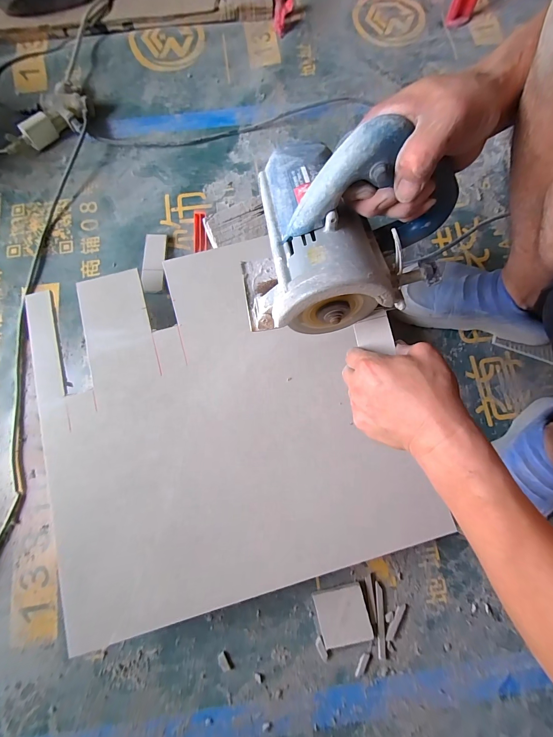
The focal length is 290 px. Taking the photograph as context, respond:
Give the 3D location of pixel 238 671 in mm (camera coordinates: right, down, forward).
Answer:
(-52, 421, 403)

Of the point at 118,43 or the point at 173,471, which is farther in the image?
the point at 118,43

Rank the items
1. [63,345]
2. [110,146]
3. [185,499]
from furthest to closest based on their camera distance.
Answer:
[110,146]
[63,345]
[185,499]

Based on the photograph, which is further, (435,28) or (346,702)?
(435,28)

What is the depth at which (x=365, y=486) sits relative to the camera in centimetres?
39.3

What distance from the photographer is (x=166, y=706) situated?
0.393 metres

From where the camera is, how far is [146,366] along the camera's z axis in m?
0.430

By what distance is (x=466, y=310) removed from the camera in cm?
44.5

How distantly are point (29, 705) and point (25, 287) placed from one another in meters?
0.618

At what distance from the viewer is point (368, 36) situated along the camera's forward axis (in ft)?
2.093

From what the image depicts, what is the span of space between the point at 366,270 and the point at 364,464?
267 mm

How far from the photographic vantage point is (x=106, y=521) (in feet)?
1.254

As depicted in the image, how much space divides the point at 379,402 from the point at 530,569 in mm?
148

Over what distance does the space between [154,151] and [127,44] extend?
26.2 centimetres

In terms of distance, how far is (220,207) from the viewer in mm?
547

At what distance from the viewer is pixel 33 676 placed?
0.404 metres

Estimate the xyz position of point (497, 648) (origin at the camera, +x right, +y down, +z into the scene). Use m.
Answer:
(0.308, 0.391, 0.406)

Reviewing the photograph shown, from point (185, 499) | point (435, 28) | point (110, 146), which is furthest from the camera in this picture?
point (435, 28)

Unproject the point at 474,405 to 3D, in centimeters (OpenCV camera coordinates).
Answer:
(32.7, 6.1, 47.9)

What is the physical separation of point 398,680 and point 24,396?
69.4 centimetres

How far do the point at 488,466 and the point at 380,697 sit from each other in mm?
420

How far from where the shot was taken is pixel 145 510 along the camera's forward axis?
0.389 metres

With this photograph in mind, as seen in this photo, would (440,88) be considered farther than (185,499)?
No
